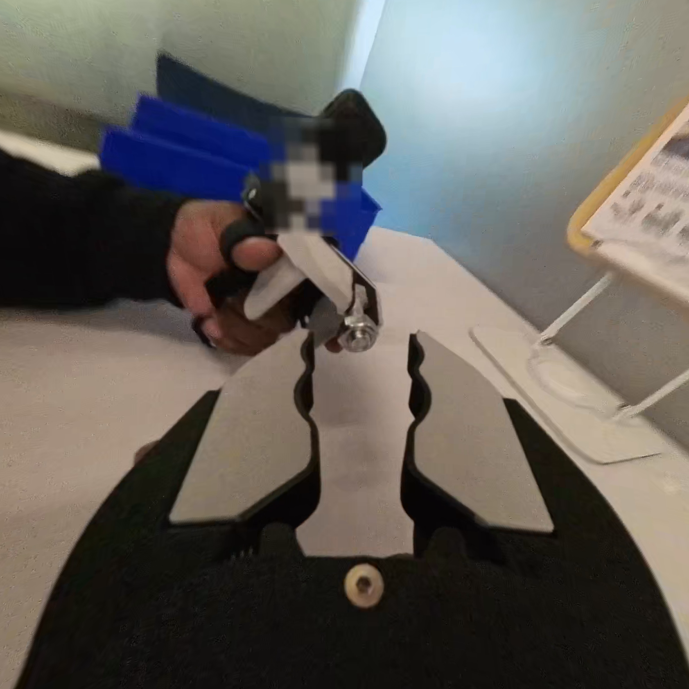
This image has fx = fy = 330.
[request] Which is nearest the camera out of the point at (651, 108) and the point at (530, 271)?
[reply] the point at (651, 108)
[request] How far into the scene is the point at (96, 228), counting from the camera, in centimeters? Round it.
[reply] 23 centimeters
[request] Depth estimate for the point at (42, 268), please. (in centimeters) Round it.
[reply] 23 centimeters
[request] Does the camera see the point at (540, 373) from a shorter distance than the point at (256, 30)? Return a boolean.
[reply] true
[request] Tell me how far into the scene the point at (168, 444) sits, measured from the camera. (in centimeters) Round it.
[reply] 8 centimeters
